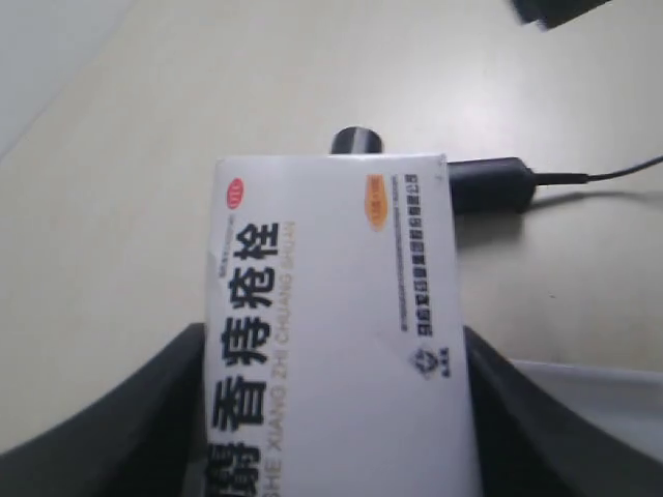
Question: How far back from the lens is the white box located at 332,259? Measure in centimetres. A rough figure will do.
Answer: ~10 cm

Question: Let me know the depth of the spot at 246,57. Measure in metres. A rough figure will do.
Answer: ~0.54 m

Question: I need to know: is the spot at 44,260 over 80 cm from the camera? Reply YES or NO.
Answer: NO

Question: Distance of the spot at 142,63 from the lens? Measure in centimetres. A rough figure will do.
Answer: ~56 cm

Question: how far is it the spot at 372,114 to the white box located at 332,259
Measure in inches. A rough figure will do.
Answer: ~15 in

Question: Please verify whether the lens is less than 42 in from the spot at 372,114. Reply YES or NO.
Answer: YES

